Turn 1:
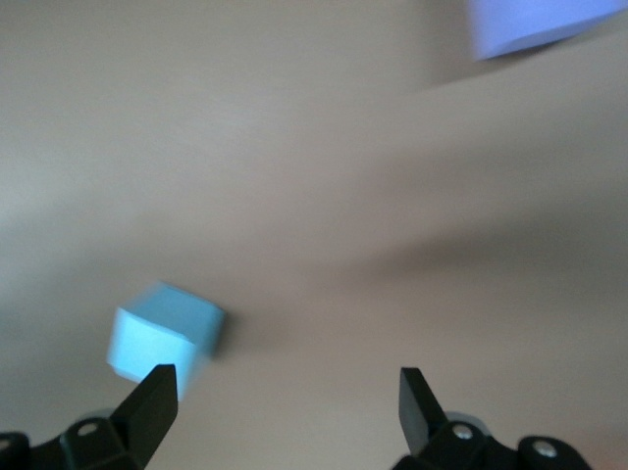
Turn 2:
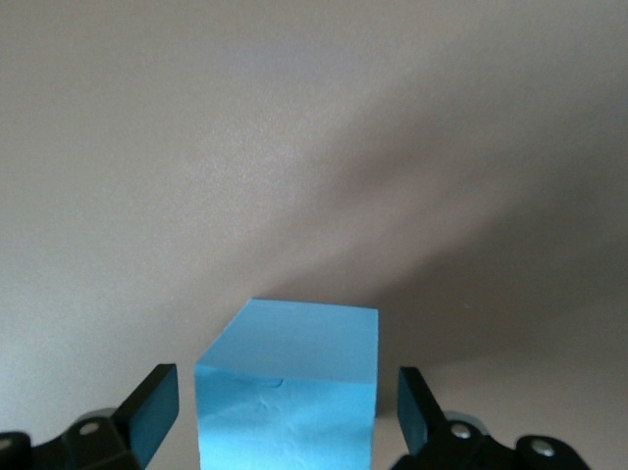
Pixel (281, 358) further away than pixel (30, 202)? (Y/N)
N
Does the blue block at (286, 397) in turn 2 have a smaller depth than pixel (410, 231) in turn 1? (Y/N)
Y
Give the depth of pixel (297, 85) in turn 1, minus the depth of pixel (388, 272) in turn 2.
0.122 m
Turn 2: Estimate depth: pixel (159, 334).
0.196 m
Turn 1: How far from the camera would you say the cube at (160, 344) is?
0.300 m
